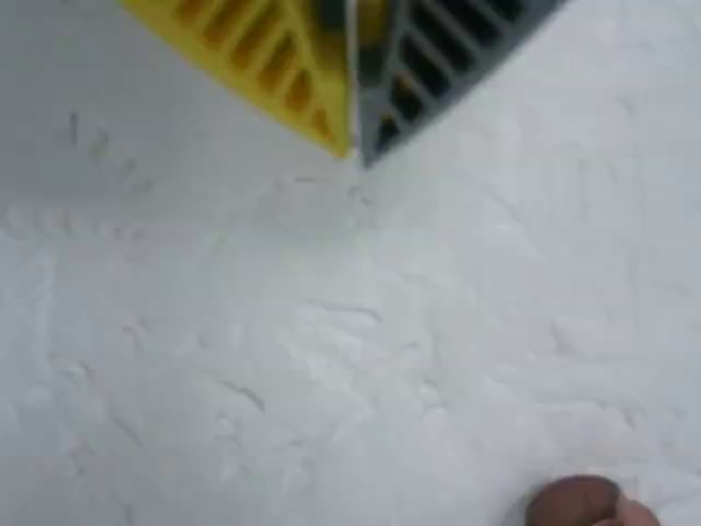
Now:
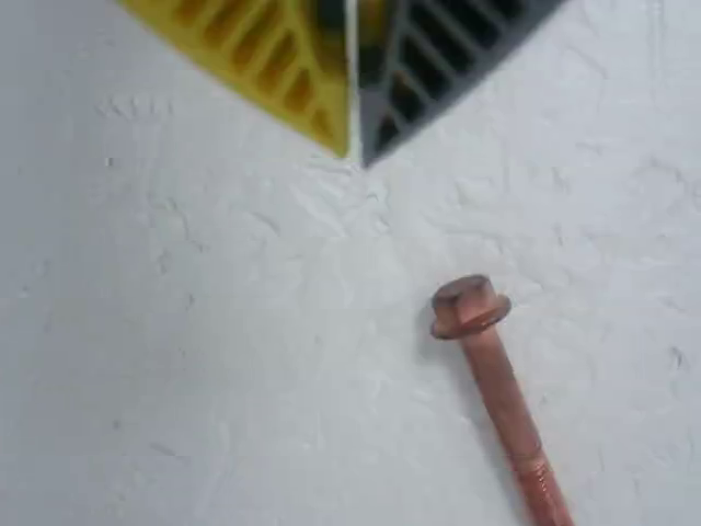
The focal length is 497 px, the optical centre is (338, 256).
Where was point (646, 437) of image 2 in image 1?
out of view
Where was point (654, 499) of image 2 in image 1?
out of view
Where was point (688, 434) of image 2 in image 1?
out of view
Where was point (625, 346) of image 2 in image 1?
out of view
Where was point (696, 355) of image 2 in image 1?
out of view
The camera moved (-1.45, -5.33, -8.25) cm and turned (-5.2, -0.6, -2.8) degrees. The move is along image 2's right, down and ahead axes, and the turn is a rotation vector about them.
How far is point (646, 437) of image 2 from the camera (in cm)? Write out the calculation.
Same point in image 1: out of view, so can't triangulate
Estimated depth ≈ 23.5 cm
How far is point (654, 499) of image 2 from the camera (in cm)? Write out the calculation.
Same point in image 1: out of view, so can't triangulate
Estimated depth ≈ 22.9 cm
